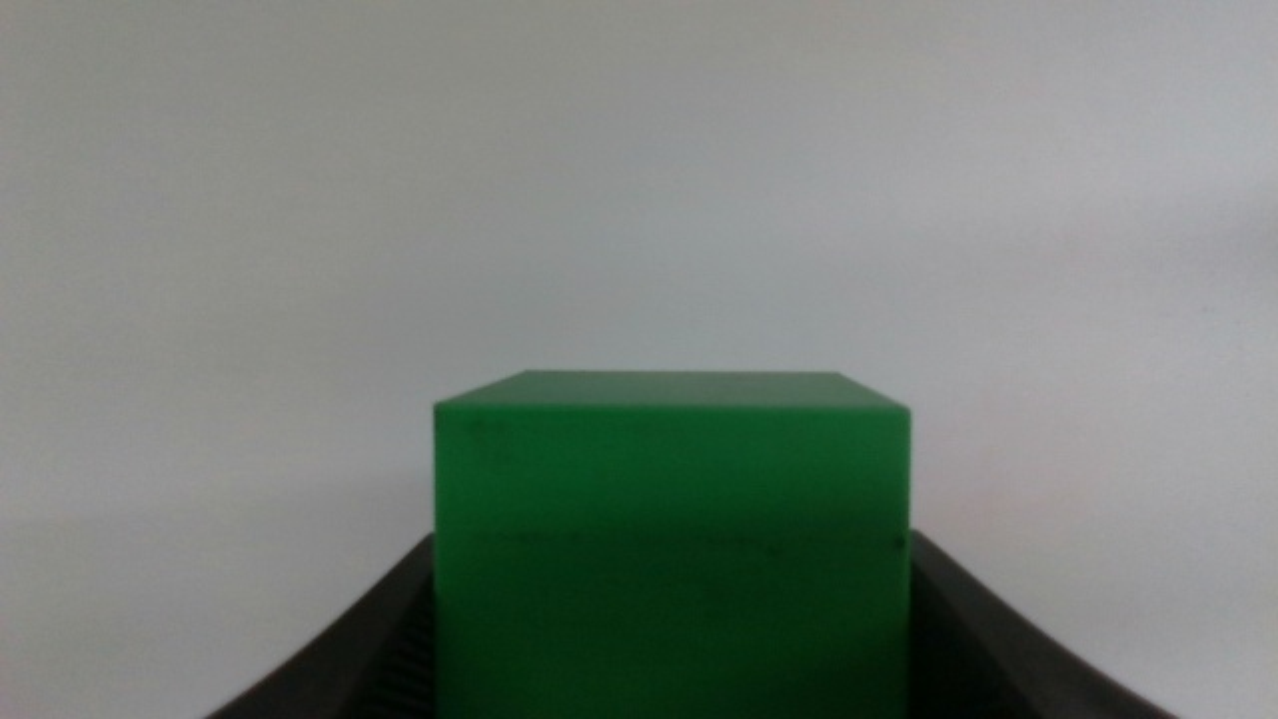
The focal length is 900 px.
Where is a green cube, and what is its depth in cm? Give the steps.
Pixel: (671, 506)
Edge pixels: (436, 545), (905, 545)
Span in the image = 905 - 436 = 469 px
Real span ~ 5.0 cm
Distance from the camera = focal length * real span / span in the image = 900 * 5.0 / 469 = 9.6 cm
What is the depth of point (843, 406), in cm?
9.8
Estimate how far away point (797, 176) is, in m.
0.234
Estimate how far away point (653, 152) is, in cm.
23.6
